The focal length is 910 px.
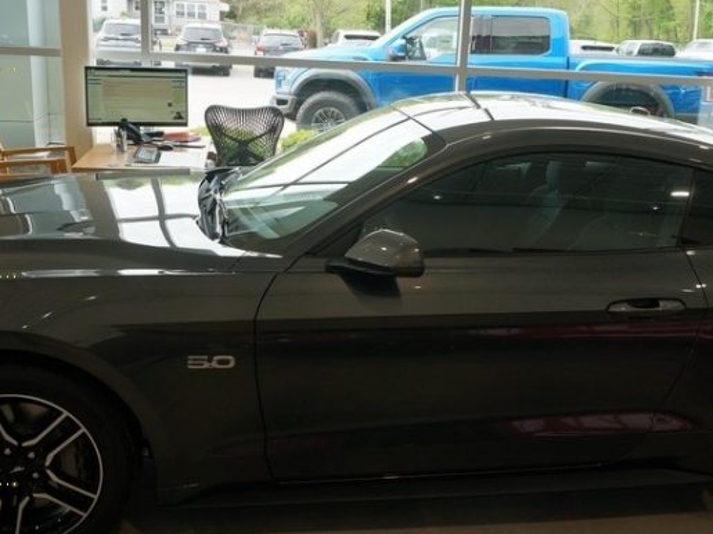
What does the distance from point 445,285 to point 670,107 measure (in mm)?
5976

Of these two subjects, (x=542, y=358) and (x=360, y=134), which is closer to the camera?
(x=542, y=358)

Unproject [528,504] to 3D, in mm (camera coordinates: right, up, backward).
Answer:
(585, -808, -3074)

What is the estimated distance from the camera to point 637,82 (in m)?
7.67

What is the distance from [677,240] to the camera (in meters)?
2.73

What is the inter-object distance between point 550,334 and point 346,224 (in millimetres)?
652

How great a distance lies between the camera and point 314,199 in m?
2.77

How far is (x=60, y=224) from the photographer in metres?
2.80

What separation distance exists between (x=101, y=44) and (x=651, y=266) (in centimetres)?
561

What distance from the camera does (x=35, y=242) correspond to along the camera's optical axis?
2.63 metres

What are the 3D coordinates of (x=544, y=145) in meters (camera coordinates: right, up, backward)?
(0.56, 0.36, -2.71)

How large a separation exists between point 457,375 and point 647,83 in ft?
19.3

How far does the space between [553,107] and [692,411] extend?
110 centimetres

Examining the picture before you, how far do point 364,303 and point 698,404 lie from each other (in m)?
1.08

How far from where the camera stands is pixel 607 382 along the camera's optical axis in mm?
2627

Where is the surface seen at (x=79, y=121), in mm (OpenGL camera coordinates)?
(-2037, 1074, -6845)

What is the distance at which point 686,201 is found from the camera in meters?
2.76

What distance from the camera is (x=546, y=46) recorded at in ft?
24.7

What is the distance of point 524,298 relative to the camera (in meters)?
2.56

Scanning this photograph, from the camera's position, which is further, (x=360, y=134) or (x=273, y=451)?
(x=360, y=134)
